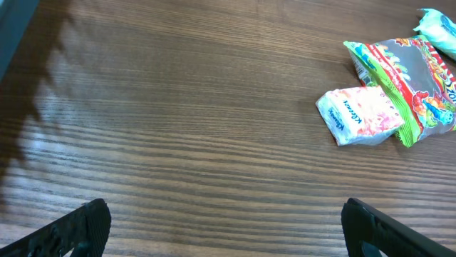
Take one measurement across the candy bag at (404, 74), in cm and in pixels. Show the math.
Real size ≈ 12.2 cm
Edges: (382, 41), (443, 132)
Size in pixels = sqrt((443 - 382)^2 + (132 - 41)^2) = 110 px
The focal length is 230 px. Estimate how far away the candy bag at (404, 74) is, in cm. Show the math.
Distance from the camera = focal length * real size / size in pixels = 230 * 12.2 / 110 = 25.5 cm
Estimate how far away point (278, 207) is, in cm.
20.5
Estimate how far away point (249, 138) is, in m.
0.226
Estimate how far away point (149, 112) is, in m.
0.216
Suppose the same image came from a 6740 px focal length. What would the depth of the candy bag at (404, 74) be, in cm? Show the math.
Distance from the camera = focal length * real size / size in pixels = 6740 * 12.2 / 110 = 747.5 cm
